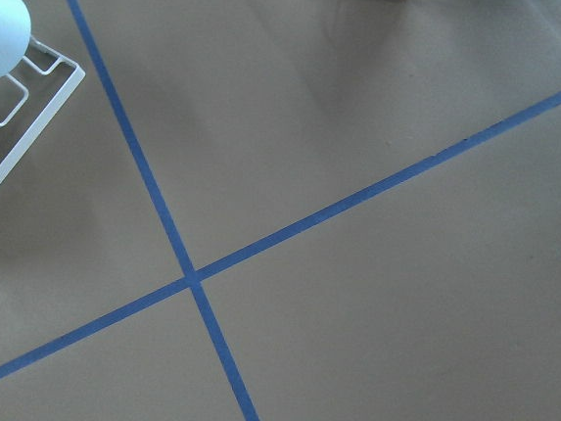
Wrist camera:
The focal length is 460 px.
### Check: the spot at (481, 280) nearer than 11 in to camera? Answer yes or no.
no

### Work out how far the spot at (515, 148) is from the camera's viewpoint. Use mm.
398 mm

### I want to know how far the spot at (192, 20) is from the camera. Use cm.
46.7 cm

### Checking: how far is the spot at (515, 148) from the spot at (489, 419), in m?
0.224 m

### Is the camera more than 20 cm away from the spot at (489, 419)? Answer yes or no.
yes

